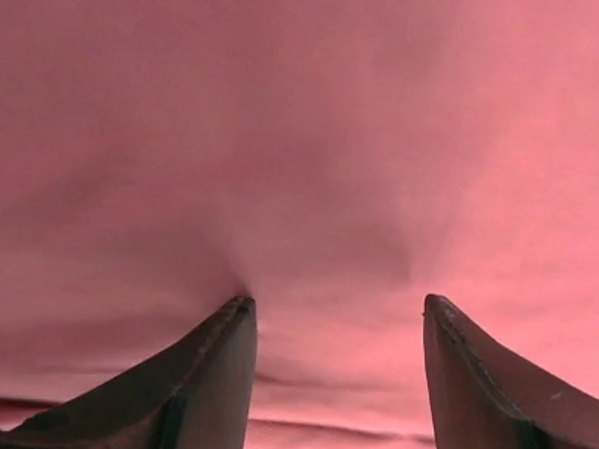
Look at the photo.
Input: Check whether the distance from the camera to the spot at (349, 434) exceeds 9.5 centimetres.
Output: yes
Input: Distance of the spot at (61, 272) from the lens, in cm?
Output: 13.3 centimetres
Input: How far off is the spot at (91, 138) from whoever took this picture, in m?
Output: 0.121 metres
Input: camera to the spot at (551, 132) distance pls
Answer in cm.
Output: 14.4 centimetres
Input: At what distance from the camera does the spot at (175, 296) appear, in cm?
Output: 14.3 centimetres
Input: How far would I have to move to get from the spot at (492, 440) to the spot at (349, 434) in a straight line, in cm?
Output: 11.0 centimetres
